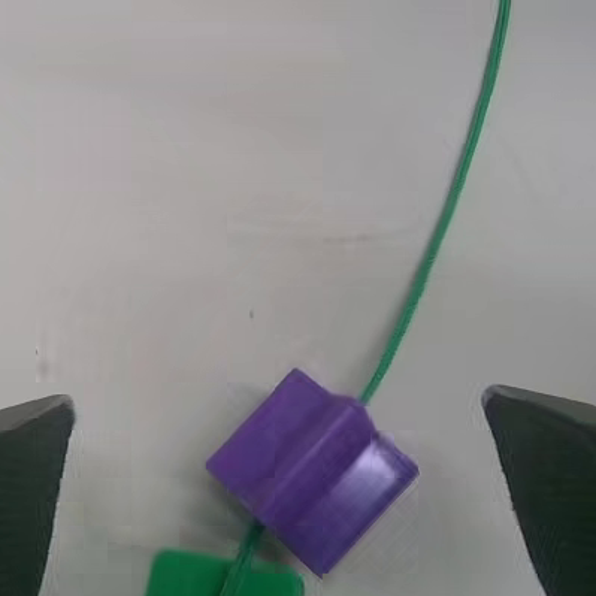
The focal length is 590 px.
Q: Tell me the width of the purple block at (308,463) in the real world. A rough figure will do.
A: 3 centimetres
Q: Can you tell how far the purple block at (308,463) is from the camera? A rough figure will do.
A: 11 centimetres
